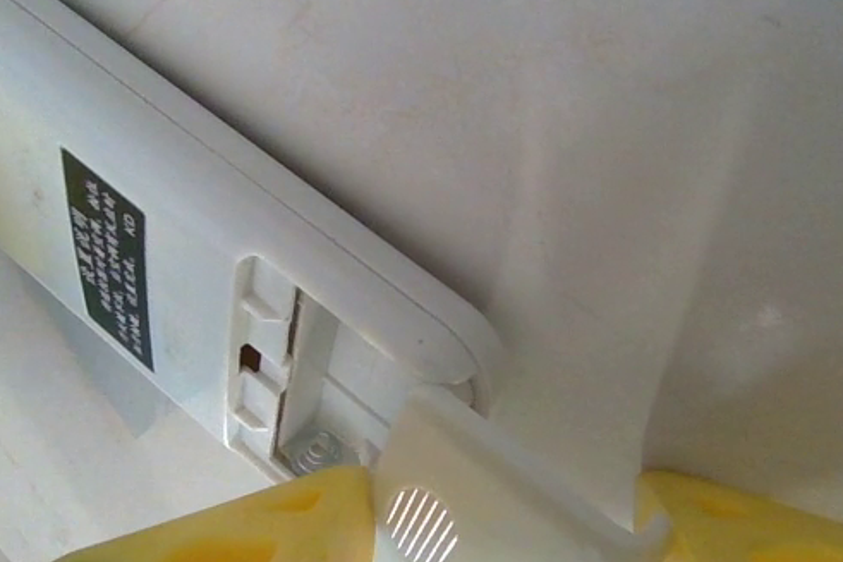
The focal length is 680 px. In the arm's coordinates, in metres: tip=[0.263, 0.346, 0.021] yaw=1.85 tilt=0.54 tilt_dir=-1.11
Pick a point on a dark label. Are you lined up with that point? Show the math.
Dark label: at (105, 224)
Where the gripper would land: (511, 501)
Error right in the image ≈ -0.060 m
Error up in the image ≈ 0.033 m
Image right, in the arm's axes = (cos(yaw), sin(yaw)) = (cos(1.85), sin(1.85)) = (-0.276, 0.961)
Image up, in the arm's axes = (-sin(yaw), cos(yaw)) = (-0.961, -0.276)
Move = error right × image right + error up × image up = -0.060 × (-0.276, 0.961) + 0.033 × (-0.961, -0.276) = (-0.015, -0.067) m
Goal = tip + move = (0.263, 0.346) + (-0.015, -0.067) = (0.248, 0.279) m
Length of the move = √((-0.015)² + (-0.067)²) = 0.069 m
Lined up (within 0.02 m)? 0.069 ≥ 0.02, so no
